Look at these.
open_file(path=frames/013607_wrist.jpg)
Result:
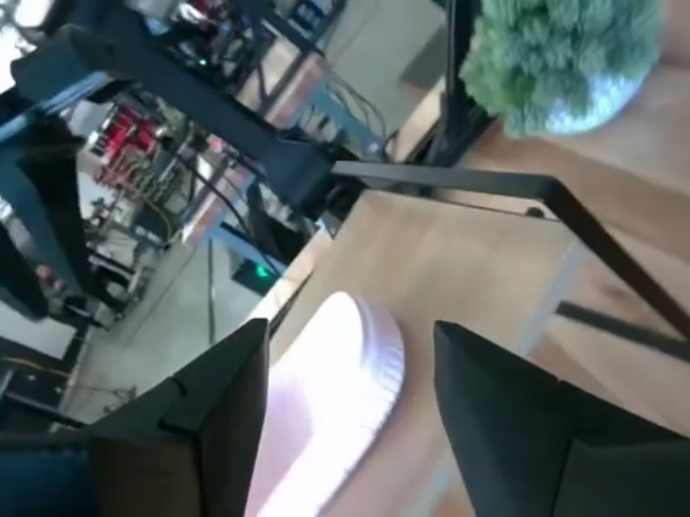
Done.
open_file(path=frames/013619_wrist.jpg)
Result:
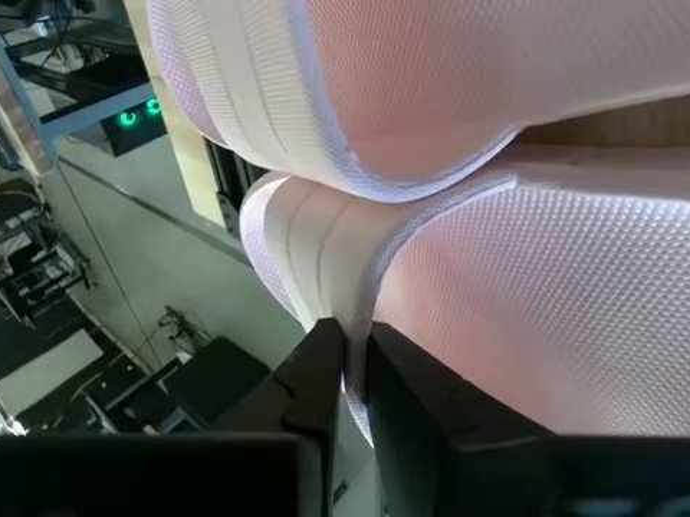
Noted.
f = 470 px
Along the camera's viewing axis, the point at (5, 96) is 107.8 cm out.
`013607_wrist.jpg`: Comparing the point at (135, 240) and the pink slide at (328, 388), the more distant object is the point at (135, 240).
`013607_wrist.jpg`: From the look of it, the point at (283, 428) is 26.7 cm from the camera.
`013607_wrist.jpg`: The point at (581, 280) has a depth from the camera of 35.8 cm.
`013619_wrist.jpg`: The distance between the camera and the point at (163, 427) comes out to 337.3 cm.
